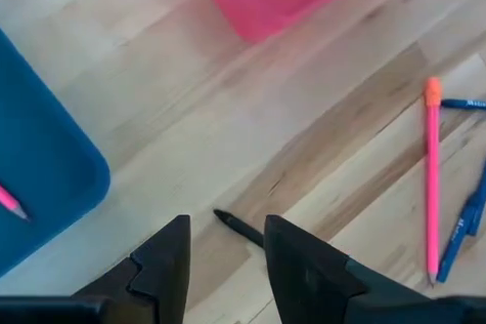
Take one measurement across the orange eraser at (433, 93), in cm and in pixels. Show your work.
True size ~ 2.5 cm
Edge pixels: (433, 77), (433, 106)
Size in pixels = 106 - 77 = 29 px
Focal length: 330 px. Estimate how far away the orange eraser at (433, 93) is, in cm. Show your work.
Distance = focal length * true size / size in pixels = 330 * 2.5 / 29 = 28.4 cm
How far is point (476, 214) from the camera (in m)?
0.30
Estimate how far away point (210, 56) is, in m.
0.26
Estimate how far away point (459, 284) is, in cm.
30.5
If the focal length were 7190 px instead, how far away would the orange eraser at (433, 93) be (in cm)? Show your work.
Distance = focal length * true size / size in pixels = 7190 * 2.5 / 29 = 619.8 cm
